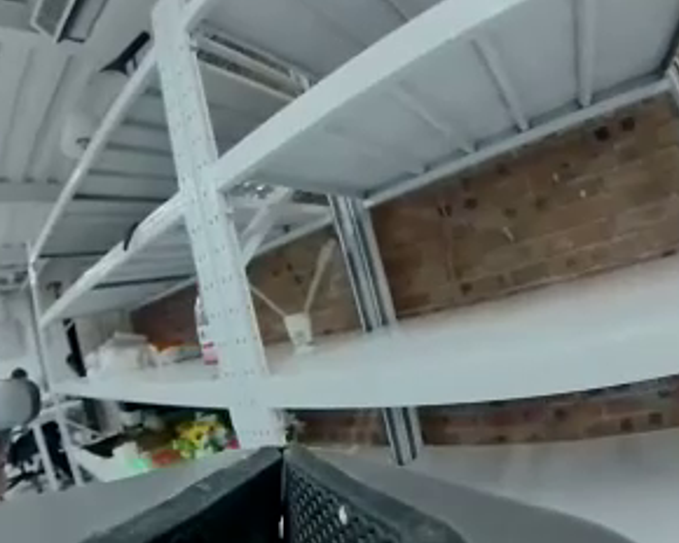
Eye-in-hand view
What's the range from the camera to the point at column 282, row 279? Measure in cm.
=> Roughly 146.1 centimeters
Depth to the point at column 143, row 237, please. Measure in cm.
=> Roughly 80.6 centimeters
Report the depth value at the point at column 230, row 373. Measure in cm.
=> Roughly 65.9 centimeters
Of the point at column 359, row 452 and the point at column 76, row 267, which is a longer way from the camera?
=> The point at column 76, row 267
How far is the point at column 106, row 141 from where the picture was taken? Measure in cm.
=> Roughly 97.6 centimeters
How much is the distance from the point at column 230, row 373 to the point at column 143, row 237? Measure in cm.
=> Roughly 43.1 centimeters
